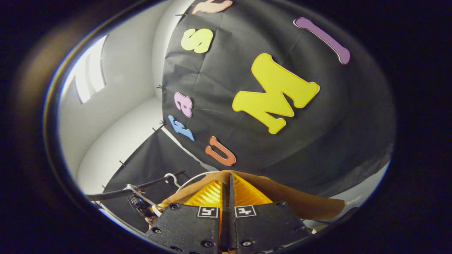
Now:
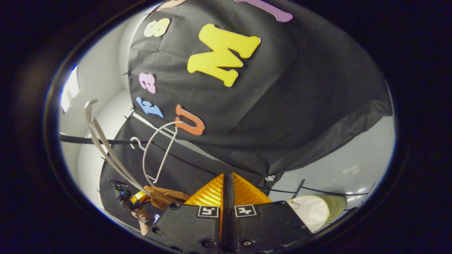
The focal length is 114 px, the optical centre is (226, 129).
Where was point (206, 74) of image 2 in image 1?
[252, 116]
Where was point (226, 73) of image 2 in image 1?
[274, 121]
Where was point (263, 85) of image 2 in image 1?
[307, 138]
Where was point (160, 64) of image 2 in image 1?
[201, 89]
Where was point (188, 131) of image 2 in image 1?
[217, 160]
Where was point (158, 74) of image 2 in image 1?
[196, 100]
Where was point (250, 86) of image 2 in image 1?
[295, 137]
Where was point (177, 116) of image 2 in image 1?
[209, 145]
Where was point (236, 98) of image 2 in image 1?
[276, 145]
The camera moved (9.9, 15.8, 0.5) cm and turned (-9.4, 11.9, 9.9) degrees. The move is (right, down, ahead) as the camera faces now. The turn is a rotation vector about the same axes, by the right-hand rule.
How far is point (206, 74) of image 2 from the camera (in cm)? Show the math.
Same point in image 1: (252, 116)
Lens distortion: too large to triangulate
Estimated depth ≈ 53.4 cm
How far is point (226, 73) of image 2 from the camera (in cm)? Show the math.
Same point in image 1: (274, 121)
Lens distortion: too large to triangulate
Estimated depth ≈ 50.6 cm
